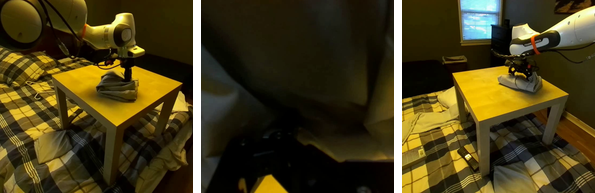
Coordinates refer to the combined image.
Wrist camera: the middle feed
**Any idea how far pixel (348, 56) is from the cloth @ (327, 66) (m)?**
0.013 m

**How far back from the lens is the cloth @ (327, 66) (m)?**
0.115 m

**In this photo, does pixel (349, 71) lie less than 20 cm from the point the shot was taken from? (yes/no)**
yes

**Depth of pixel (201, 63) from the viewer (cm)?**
10.7 cm

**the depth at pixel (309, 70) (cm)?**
11.8 cm

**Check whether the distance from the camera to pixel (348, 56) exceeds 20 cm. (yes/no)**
no

